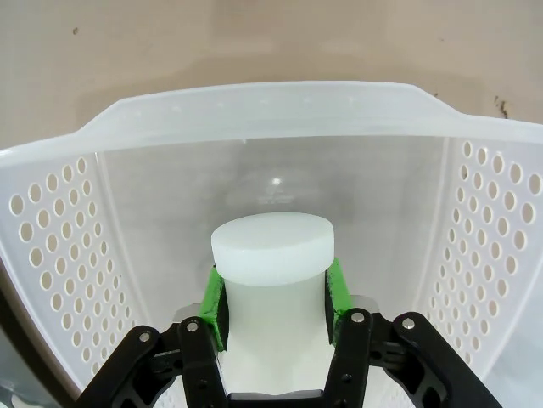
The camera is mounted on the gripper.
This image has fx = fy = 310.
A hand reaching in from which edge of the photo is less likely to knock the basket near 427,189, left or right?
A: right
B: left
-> B
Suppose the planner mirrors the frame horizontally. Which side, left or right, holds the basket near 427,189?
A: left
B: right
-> A
